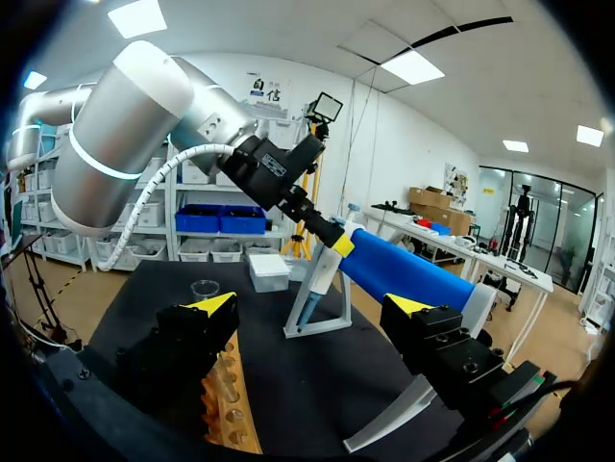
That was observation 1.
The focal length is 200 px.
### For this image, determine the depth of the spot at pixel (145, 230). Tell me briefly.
Estimated at 5 feet.

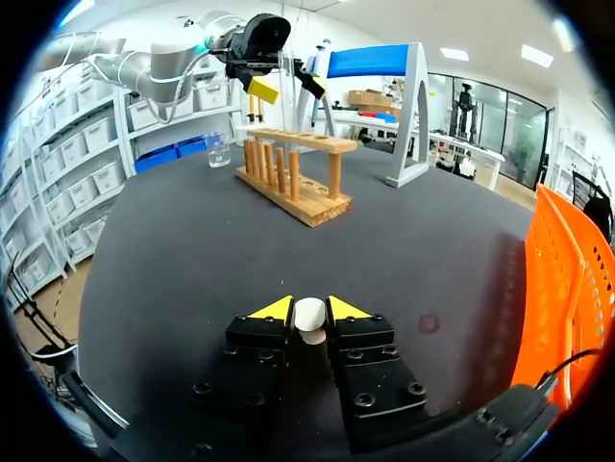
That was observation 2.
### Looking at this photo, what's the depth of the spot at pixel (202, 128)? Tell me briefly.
Roughly 6 feet.

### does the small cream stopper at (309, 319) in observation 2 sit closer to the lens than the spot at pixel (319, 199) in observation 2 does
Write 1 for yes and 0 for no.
1

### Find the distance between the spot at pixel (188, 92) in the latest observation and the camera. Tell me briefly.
Estimated at 1 foot.

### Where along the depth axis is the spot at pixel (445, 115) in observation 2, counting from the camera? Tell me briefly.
That's 13 feet.

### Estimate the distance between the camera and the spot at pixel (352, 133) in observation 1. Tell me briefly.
Its depth is about 8 feet.

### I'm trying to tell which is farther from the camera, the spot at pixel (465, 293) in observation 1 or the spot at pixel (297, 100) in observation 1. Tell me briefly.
the spot at pixel (297, 100) in observation 1

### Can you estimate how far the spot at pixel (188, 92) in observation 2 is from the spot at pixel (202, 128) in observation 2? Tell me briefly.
I'd say 7 feet.

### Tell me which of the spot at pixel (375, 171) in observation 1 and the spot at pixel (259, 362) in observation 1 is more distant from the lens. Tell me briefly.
That's the spot at pixel (375, 171) in observation 1.

